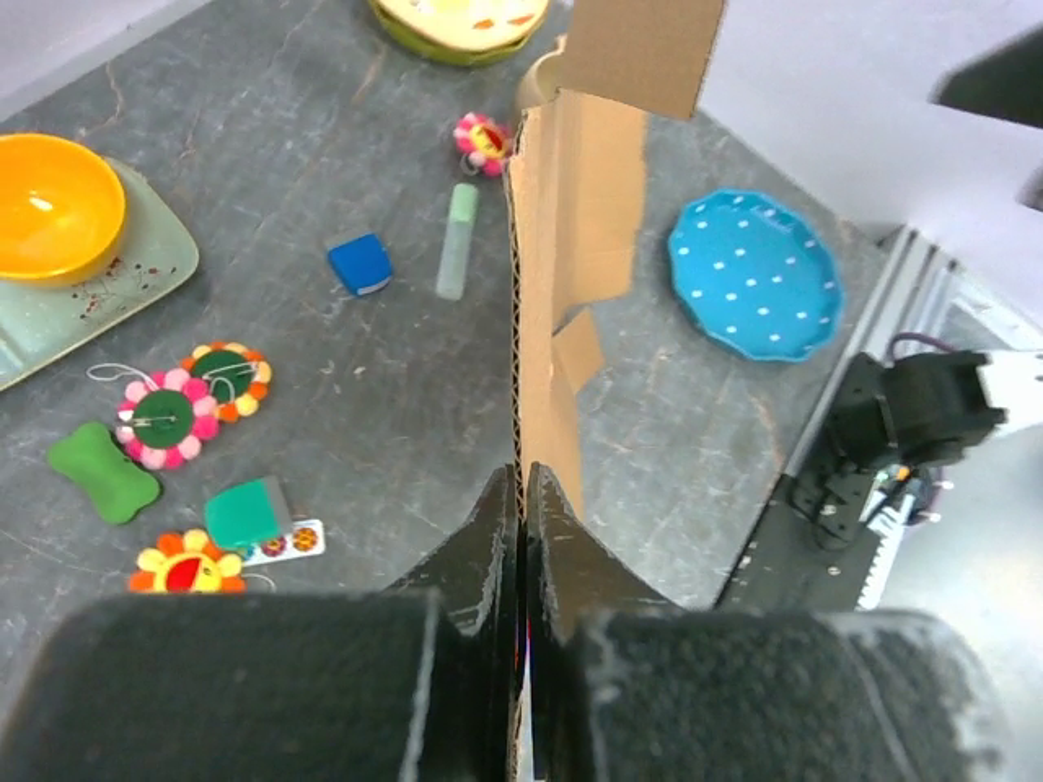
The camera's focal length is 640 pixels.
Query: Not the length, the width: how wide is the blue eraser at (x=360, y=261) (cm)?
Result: 4.2 cm
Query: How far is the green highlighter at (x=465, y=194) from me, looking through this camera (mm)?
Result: 586 mm
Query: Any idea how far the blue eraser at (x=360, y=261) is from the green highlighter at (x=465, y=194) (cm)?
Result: 12.2 cm
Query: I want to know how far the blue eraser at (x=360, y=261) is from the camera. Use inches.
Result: 20.9 in
